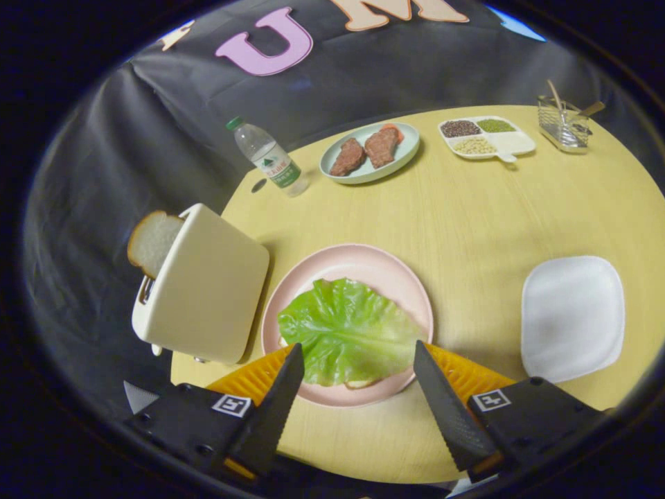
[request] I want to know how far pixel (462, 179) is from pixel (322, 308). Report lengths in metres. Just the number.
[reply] 0.294
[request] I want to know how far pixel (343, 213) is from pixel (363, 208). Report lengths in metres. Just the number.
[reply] 0.036
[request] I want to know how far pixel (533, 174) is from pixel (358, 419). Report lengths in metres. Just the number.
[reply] 0.453
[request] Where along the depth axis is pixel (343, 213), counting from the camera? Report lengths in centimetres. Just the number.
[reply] 37.5
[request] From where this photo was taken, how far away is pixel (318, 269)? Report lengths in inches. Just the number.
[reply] 12.1
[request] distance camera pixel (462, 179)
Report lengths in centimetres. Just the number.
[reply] 29.4
